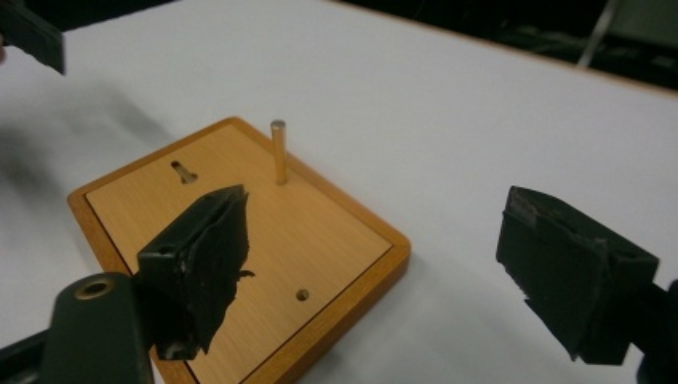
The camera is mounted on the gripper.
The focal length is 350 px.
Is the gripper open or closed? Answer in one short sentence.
The gripper is open, with a wide gap between its two fingers.
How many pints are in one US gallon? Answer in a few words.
Eight pints
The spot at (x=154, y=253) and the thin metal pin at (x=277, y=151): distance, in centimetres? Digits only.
13.4
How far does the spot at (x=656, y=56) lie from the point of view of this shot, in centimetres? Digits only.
144.8
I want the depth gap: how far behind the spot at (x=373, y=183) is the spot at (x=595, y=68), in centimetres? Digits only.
125.1
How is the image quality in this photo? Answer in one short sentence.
The photo is somewhat dim and grainy, with soft focus.
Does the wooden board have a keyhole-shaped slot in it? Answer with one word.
Yes
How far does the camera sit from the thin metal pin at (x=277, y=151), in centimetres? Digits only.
19.2
